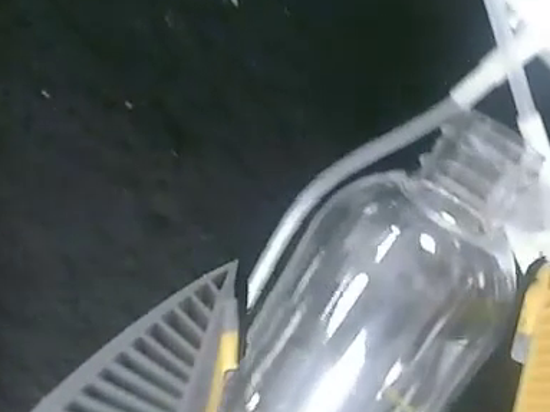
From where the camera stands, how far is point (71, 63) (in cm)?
14.8

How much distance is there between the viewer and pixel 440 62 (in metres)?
0.137

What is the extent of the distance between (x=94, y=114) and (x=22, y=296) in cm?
5.3

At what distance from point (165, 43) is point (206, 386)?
0.248ft

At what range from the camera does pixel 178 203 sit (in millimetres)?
156

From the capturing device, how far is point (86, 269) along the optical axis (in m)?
0.165

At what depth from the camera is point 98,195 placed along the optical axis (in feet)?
0.518

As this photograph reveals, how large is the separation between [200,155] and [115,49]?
29mm

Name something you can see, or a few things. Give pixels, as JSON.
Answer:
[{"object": "uncapped bottle", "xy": [361, 329]}]

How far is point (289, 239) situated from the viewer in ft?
0.508

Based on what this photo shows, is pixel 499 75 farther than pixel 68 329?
No

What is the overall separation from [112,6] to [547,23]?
90mm

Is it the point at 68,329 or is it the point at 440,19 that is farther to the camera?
the point at 68,329

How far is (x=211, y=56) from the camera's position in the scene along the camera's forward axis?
0.469 feet

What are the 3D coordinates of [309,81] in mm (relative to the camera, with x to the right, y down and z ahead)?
(8, -27, 142)

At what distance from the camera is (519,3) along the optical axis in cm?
12.6

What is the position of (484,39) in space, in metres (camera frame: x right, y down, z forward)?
(0.044, -0.035, 0.133)
